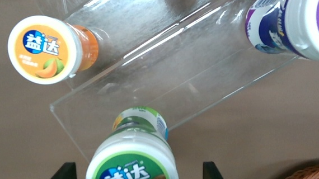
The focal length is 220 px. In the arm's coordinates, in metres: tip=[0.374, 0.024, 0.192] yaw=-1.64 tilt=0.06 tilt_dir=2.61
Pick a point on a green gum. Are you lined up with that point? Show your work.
Green gum: pixel (133, 177)
Where the gripper would land: (141, 164)
Gap right in the image ≈ -0.002 m
Gap up in the image ≈ 0.010 m (as if seen from straight overhead; perspective puts the point's pixel below the landing spot)
Image right, in the arm's axes = (cos(yaw), sin(yaw)) = (cos(-1.64), sin(-1.64)) = (-0.069, -0.998)
Image up, in the arm's axes = (-sin(yaw), cos(yaw)) = (0.998, -0.069)
Move = gap right · image right + gap up · image up = -0.002 · (-0.069, -0.998) + 0.010 · (0.998, -0.069) = (0.010, 0.001) m
Target = tip + move = (0.374, 0.024) + (0.010, 0.001) = (0.384, 0.025) m
Distance to move = √(0.010² + 0.001²) = 0.010 m
Lined up (within 0.02 m)? 0.010 < 0.02, so yes
